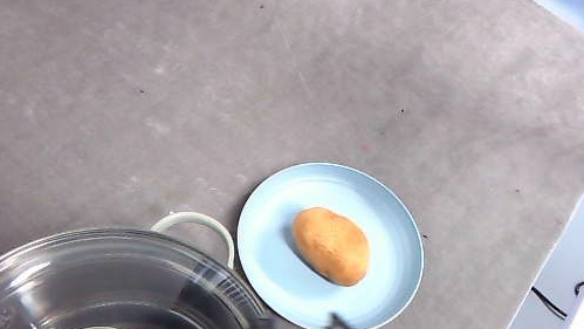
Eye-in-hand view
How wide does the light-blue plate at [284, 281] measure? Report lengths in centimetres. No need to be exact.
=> About 20cm
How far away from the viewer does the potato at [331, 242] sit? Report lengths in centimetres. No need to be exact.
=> About 52cm
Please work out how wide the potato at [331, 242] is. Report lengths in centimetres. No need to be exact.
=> About 6cm
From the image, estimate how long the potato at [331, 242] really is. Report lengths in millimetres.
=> About 92mm
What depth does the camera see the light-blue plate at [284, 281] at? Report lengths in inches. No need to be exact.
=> About 21in
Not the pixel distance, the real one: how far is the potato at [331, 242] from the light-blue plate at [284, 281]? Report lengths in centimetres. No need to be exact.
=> About 6cm
